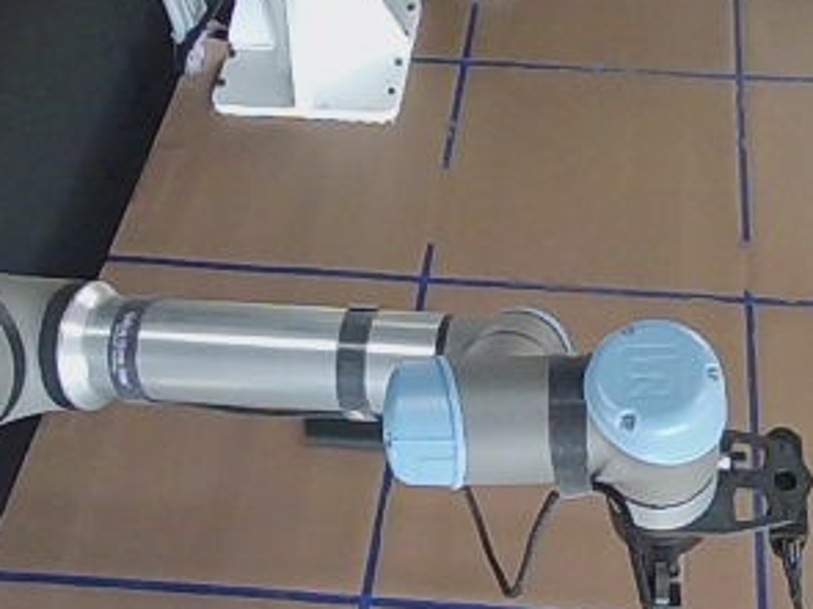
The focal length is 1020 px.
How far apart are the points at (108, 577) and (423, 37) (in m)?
0.867
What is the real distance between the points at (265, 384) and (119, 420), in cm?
52.2
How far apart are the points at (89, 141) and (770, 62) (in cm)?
97.4
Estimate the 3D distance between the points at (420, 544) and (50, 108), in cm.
73.7
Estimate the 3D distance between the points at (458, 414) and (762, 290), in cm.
75.4
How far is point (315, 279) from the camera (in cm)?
125.1
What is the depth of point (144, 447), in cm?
112.3
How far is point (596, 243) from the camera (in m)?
1.292
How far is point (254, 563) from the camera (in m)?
1.047
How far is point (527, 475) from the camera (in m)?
0.578
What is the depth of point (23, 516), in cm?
107.7
